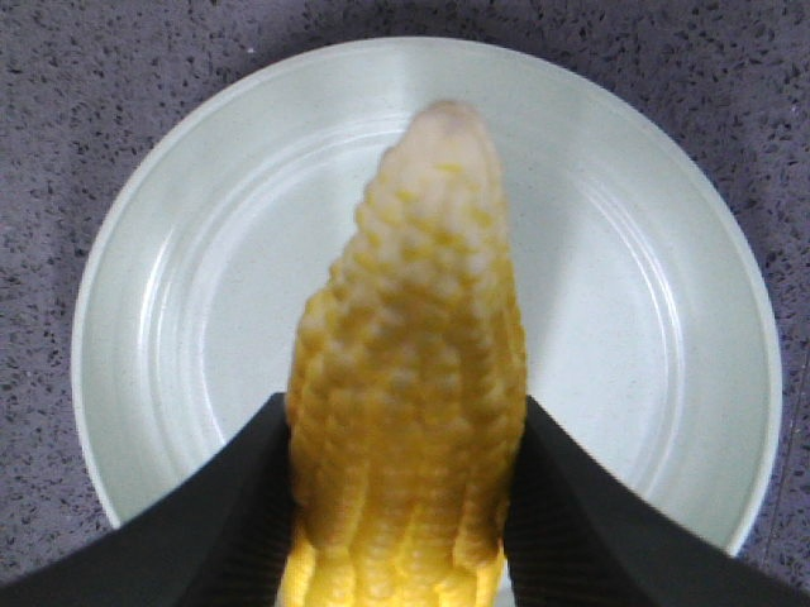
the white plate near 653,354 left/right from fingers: right: 7cm
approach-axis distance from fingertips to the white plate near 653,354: 6cm
